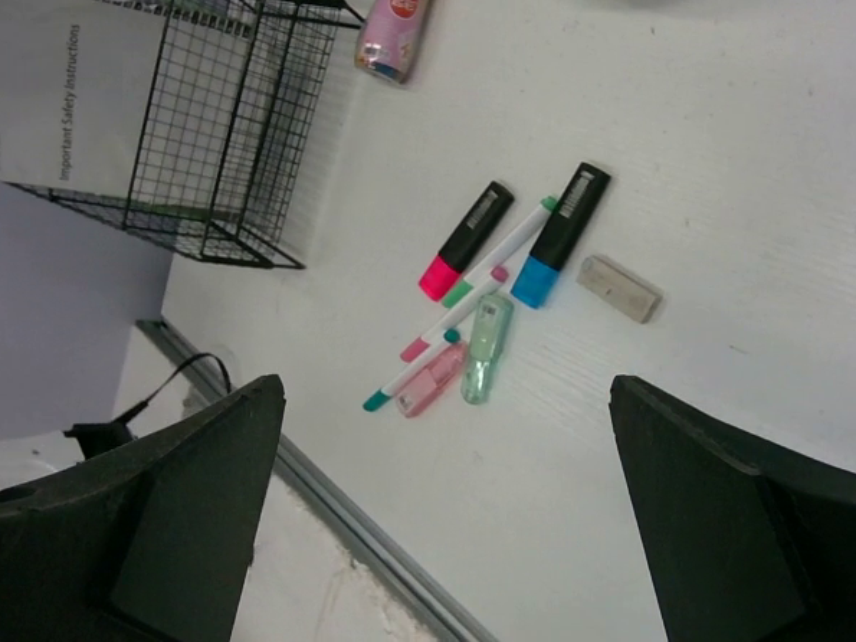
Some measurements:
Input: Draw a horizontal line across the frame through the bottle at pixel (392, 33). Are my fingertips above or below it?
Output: below
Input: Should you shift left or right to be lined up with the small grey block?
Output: right
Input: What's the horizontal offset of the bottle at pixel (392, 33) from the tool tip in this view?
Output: left 44 millimetres
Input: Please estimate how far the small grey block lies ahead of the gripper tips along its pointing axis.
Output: about 176 millimetres
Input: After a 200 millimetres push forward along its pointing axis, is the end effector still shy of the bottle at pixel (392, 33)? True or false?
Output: true
